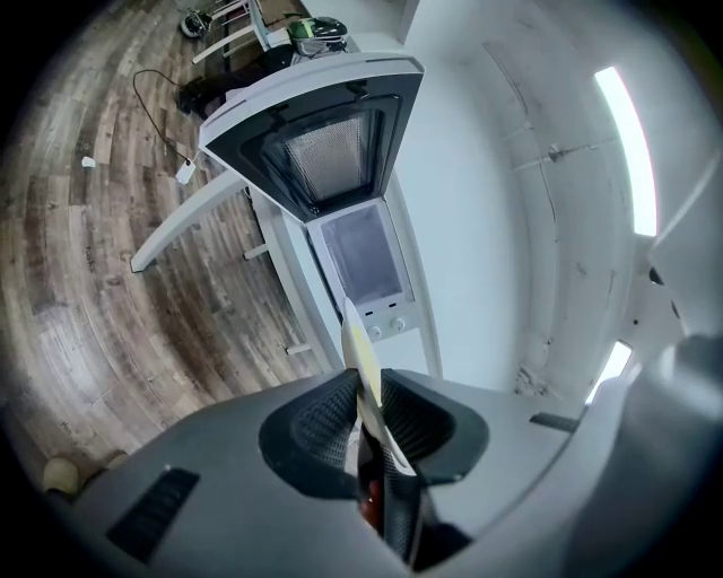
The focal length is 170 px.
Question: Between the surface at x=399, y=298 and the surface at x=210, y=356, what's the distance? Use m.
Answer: I'd say 0.973 m.

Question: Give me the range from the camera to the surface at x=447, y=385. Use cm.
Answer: It's roughly 7.8 cm from the lens.

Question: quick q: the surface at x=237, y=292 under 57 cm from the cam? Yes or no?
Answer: no

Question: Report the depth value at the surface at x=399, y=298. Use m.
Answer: About 0.538 m from the camera.

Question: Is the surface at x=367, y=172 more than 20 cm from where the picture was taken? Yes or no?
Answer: yes

